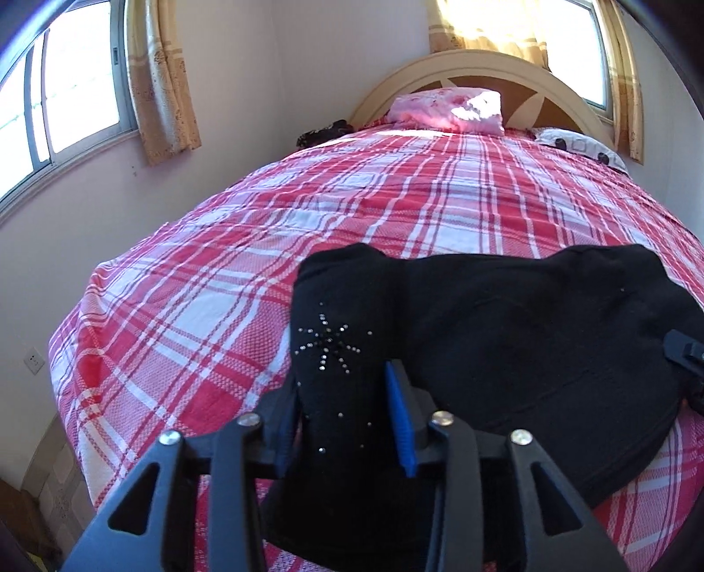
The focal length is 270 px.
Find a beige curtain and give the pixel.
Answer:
[163, 79]

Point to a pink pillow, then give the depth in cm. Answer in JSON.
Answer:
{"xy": [449, 110], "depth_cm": 89.2}

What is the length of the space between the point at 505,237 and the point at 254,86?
1791 mm

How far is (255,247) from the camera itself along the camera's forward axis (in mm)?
249

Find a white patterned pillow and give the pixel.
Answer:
[577, 145]

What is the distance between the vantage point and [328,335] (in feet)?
0.371

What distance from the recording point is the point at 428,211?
0.280m

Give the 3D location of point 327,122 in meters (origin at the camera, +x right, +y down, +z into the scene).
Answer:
(-0.114, -1.247, 1.585)

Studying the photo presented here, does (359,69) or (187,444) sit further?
(359,69)

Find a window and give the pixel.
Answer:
[66, 88]

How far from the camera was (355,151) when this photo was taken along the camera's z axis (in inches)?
24.12

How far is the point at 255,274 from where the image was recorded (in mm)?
212

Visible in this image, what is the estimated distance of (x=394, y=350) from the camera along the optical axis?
0.116 meters

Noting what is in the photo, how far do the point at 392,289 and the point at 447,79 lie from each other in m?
1.731

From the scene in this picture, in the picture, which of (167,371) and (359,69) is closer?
(167,371)

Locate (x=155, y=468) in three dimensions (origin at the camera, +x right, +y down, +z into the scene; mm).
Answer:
(-52, 47, 50)

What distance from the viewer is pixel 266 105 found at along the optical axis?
1384 mm

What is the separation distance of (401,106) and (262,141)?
0.919 meters

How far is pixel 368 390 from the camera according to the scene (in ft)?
0.322

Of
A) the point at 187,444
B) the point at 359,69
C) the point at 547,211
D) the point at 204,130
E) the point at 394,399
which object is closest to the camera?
the point at 187,444

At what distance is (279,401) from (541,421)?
0.101m

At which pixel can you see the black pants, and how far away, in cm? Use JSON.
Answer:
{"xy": [506, 335], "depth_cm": 10.6}

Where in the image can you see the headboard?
(484, 66)
